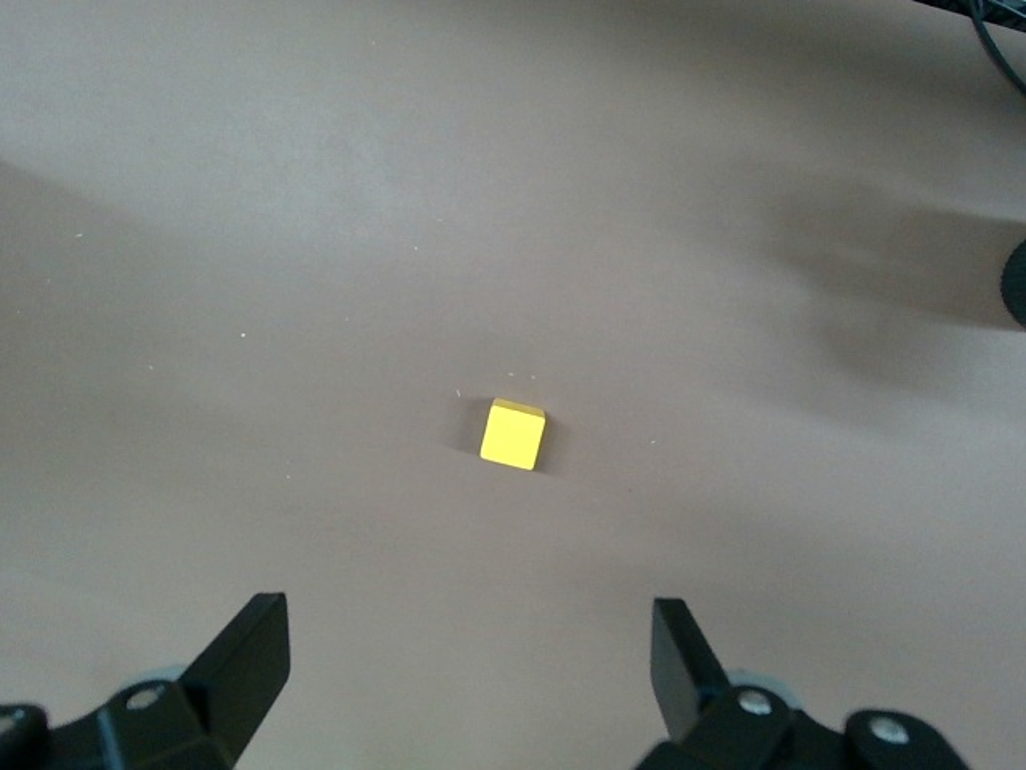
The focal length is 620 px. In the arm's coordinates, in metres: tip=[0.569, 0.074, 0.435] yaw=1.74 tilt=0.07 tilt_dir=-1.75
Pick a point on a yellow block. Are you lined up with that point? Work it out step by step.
Yellow block: pixel (515, 425)
Going straight down, the gripper lands at: (530, 413)
Error right in the image ≈ -0.013 m
Error up in the image ≈ -0.011 m
Image right, in the arm's axes = (cos(yaw), sin(yaw)) = (cos(1.74), sin(1.74)) = (-0.168, 0.986)
Image up, in the arm's axes = (-sin(yaw), cos(yaw)) = (-0.986, -0.168)
Move = error right · image right + error up · image up = -0.013 · (-0.168, 0.986) + (-0.011) · (-0.986, -0.168) = (0.013, -0.011) m
New position = tip + move = (0.569, 0.074) + (0.013, -0.011) = (0.582, 0.063) m
Length of the move = √(0.013² + (-0.011)²) = 0.017 m
Lined up (within 0.02 m)? 0.017 < 0.02, so yes
